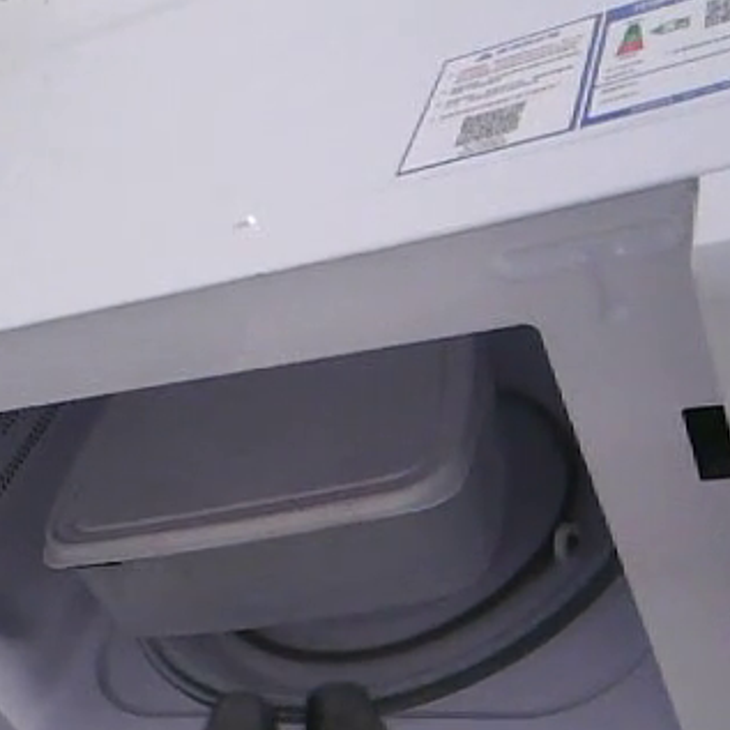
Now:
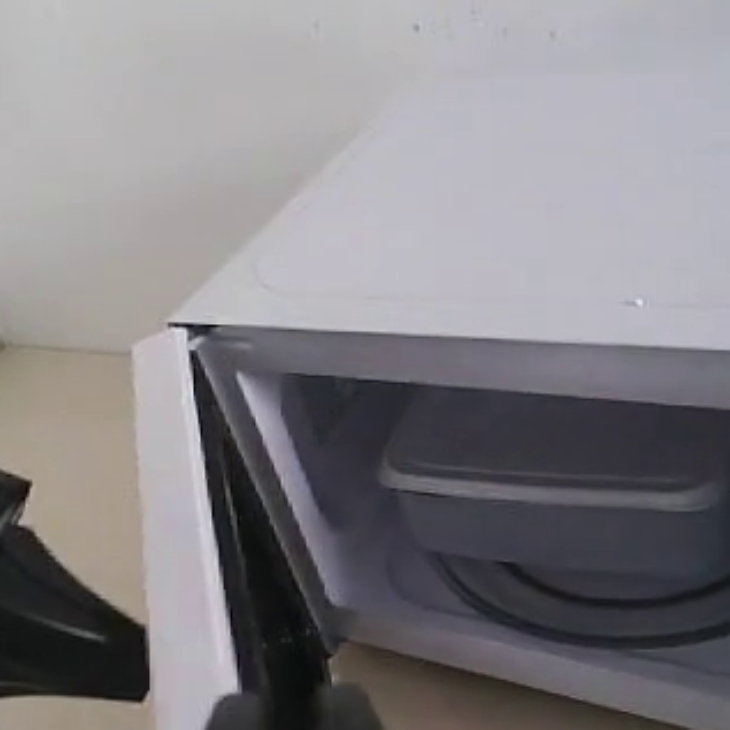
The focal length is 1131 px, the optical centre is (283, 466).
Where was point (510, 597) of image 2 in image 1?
[247, 676]
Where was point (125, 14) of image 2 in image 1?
out of view
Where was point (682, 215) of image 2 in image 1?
[308, 107]
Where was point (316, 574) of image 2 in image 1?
out of view
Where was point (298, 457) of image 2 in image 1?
out of view
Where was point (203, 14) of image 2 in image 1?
out of view
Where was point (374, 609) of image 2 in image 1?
out of view
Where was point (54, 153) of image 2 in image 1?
out of view
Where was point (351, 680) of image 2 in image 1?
out of view
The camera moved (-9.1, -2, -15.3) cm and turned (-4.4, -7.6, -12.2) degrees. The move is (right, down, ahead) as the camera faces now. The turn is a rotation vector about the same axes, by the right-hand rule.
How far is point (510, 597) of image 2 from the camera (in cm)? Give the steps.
Match in image 1: (247, 676)
Lens distortion: small
Corrected for the turn = (247, 676) rotated by (4.4, 7.6, 12.2) degrees = (362, 592)
Disparity in x = 362 - 510 = -148 px
Pixels from centre = 362 - 283 = 79 px
Depth = (focal length · move right - pixels from centre · move ahead) / disparity = (1131 · (-9.1) - 79 · (-15.3)) / (-148) = (-10292.1 - (-1208.7)) / (-148) = -9083.4 / (-148) = 61.4 cm
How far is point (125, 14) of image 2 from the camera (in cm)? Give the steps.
Match in image 1: out of view, so can't triangulate
Depth by eye ≈ 82.4 cm
